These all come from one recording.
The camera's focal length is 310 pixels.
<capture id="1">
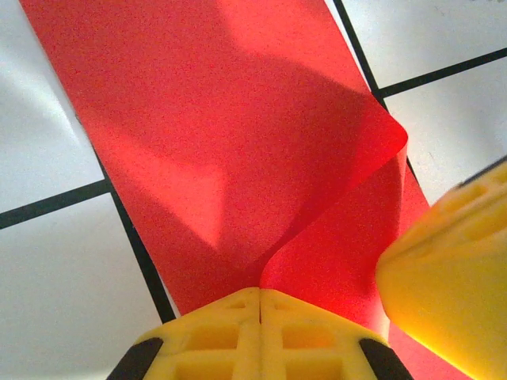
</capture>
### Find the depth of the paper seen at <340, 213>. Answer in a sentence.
Looking through the camera, the paper seen at <340, 213> is about 4.2 inches away.

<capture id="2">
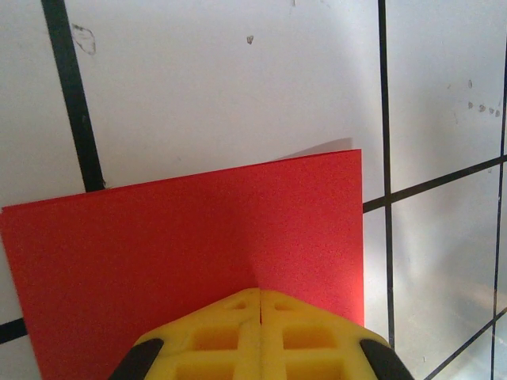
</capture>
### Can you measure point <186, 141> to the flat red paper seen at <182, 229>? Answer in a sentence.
distance from point <186, 141> to the flat red paper seen at <182, 229> is roughly 0.9 inches

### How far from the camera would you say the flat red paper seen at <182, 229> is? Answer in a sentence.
The distance between the lens and the flat red paper seen at <182, 229> is 3.0 inches.

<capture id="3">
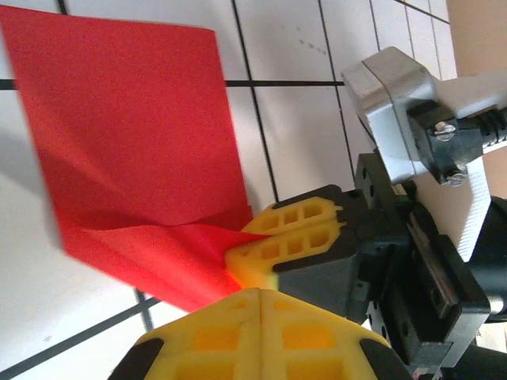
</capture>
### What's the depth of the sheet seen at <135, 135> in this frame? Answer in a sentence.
The camera is separated from the sheet seen at <135, 135> by 5.7 inches.

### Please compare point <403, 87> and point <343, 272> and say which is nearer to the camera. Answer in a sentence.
Of point <343, 272> and point <403, 87>, the one nearer the lens is point <403, 87>.

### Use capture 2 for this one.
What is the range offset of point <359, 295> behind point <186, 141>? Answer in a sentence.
From the viewpoint, point <359, 295> is farther than point <186, 141> by approximately 1.4 inches.

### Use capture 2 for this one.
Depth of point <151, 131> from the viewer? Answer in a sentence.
The z-distance from the camera to point <151, 131> is 2.9 inches.

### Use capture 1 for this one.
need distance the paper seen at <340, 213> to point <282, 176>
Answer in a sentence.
Taking depth into account, the paper seen at <340, 213> and point <282, 176> are 1.0 inches apart.

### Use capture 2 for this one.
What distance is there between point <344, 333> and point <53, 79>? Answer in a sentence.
The distance of point <344, 333> from point <53, 79> is about 3.1 inches.

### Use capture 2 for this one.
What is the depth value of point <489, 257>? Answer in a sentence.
Relative to the camera, point <489, 257> sits at a depth of 7.0 inches.

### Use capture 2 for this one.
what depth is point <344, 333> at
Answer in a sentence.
Along the camera's viewing axis, point <344, 333> is 2.6 inches out.

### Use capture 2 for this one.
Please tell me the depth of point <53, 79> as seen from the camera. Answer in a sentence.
The camera sees point <53, 79> at a depth of 2.4 inches.

